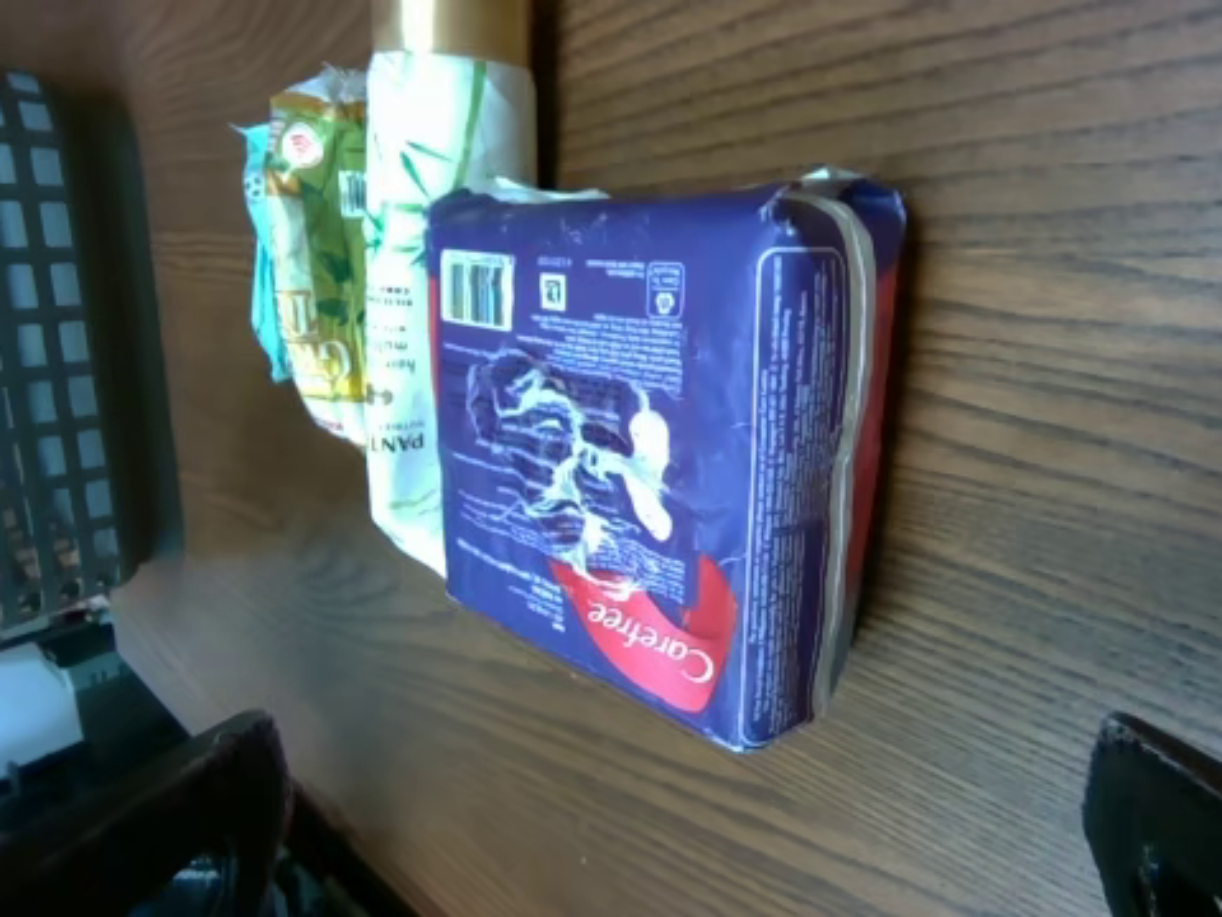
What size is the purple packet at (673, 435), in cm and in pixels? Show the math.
True size ≈ 12.0 cm
Edges: (664, 198), (686, 725)
Apparent size = √((686 − 664)² + (725 − 198)²) = 527 px
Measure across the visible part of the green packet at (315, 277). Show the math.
True size ≈ 12.1 cm
Edges: (315, 80), (315, 419)
Apparent size = 419 − 80 = 339 px
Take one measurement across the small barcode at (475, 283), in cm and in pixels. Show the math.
True size ≈ 1.8 cm
Edges: (473, 325), (478, 254)
Apparent size = √((478 − 473)² + (325 − 254)²) = 71 px
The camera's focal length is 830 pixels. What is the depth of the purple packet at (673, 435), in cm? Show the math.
Distance = focal length × true size ÷ apparent size = 830 × 12.0 ÷ 527 = 18.9 cm
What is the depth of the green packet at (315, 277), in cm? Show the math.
Distance = focal length × true size ÷ apparent size = 830 × 12.1 ÷ 339 = 29.6 cm
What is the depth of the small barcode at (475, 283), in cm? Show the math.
Distance = focal length × true size ÷ apparent size = 830 × 1.8 ÷ 71 = 21.0 cm
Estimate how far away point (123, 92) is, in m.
0.534
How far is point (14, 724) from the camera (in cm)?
369.1
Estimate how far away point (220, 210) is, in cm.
46.3
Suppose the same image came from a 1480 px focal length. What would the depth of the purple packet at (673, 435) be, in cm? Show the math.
Distance = focal length × true size ÷ apparent size = 1480 × 12.0 ÷ 527 = 33.7 cm
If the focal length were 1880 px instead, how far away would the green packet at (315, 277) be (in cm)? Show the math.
Distance = focal length × true size ÷ apparent size = 1880 × 12.1 ÷ 339 = 67.1 cm
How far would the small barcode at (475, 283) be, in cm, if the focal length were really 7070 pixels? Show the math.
Distance = focal length × true size ÷ apparent size = 7070 × 1.8 ÷ 71 = 179.2 cm
